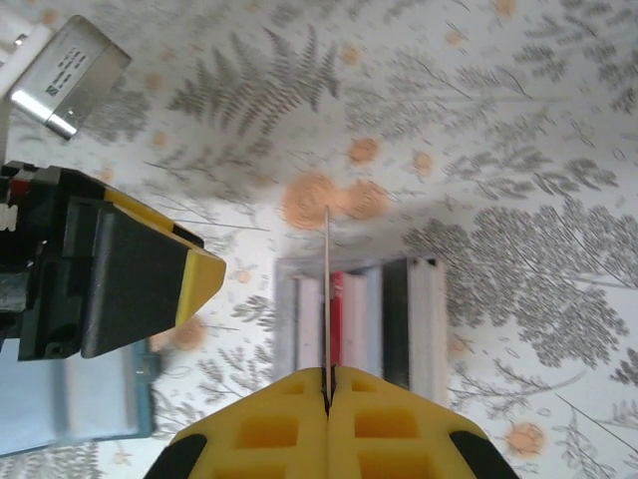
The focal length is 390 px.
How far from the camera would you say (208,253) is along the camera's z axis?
0.189 meters

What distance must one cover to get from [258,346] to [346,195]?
0.132 metres

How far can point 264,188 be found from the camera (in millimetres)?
312

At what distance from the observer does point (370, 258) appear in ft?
0.925

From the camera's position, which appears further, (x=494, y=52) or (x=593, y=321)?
(x=494, y=52)

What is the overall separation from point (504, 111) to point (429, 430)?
0.874 ft

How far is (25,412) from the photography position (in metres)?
0.320

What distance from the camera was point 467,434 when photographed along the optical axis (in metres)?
0.061

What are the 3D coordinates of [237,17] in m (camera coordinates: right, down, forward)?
(-0.075, -0.196, 0.342)

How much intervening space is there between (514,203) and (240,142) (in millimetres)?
215

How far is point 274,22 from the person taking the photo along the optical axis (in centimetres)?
33.2

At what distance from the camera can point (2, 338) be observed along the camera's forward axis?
14.4 cm

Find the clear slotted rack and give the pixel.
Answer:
(425,319)

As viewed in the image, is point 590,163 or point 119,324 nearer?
point 119,324

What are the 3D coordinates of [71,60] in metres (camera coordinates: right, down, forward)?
(-0.093, -0.066, 0.142)

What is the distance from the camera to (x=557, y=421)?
0.779 feet

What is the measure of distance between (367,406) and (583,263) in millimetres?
237

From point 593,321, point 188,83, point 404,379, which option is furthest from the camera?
point 188,83
